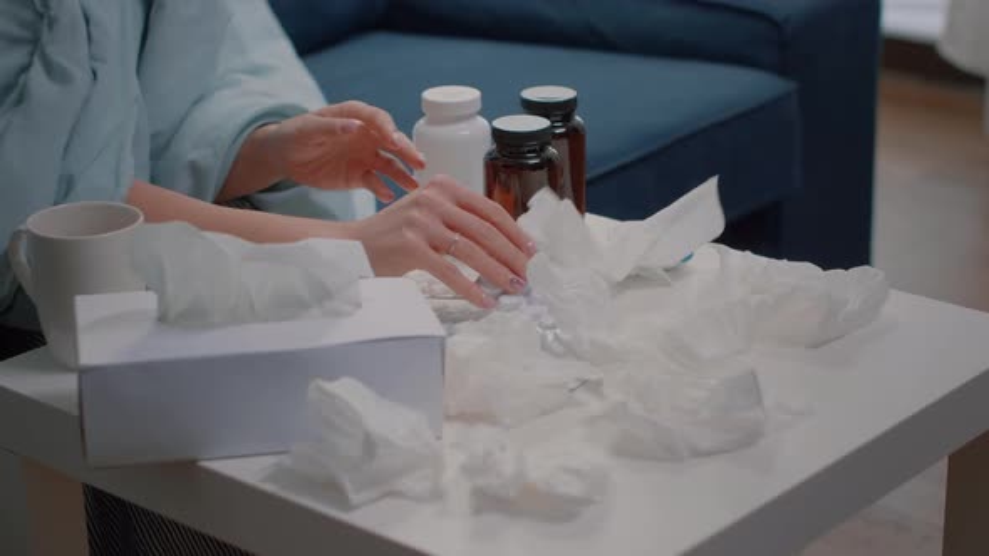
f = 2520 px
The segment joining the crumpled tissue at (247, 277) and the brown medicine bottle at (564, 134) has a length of 0.4 meters.
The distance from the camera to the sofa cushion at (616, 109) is 2.7 meters.
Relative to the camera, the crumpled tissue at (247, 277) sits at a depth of 1.7 meters.
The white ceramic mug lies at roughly 1.8 meters from the camera.
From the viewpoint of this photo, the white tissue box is 1.6 meters away.
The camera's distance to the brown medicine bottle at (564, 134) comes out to 1.9 meters.
